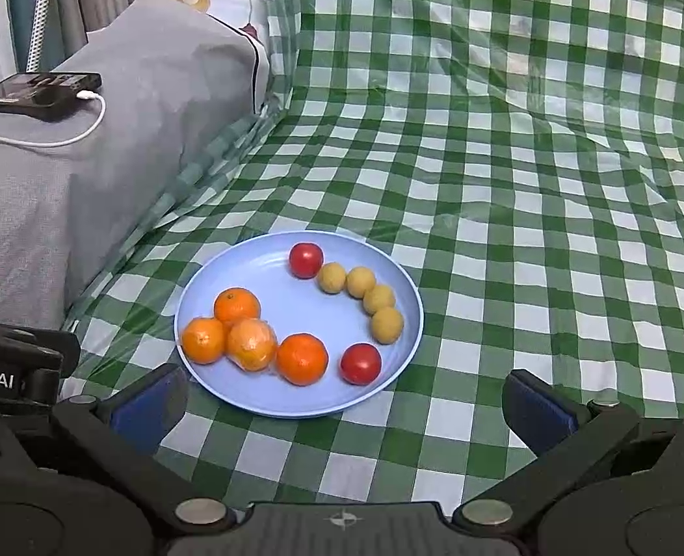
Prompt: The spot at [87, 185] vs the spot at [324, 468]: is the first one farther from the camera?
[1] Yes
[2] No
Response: 1

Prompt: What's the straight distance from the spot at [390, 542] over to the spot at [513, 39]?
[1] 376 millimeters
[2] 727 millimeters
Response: 2

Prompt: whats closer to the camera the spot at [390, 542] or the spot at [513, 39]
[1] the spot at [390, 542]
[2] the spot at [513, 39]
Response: 1

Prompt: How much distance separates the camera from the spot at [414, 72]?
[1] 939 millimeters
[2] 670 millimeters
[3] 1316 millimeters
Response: 2

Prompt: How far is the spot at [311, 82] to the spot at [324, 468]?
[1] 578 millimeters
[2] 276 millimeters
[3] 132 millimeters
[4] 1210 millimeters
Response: 1

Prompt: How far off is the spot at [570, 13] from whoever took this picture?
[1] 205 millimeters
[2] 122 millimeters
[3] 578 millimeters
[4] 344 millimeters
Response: 3

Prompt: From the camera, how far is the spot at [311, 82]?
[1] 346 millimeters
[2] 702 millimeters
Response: 2

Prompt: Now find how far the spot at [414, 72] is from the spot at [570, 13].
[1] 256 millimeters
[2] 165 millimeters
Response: 1

